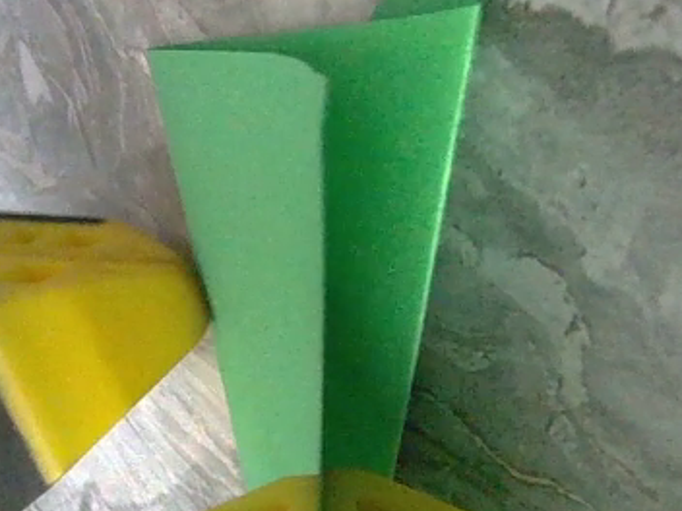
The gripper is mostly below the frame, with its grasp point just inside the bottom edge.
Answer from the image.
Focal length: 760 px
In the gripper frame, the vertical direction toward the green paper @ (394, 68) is up.
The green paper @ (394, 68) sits 2.1 inches from the gripper's fingertips.
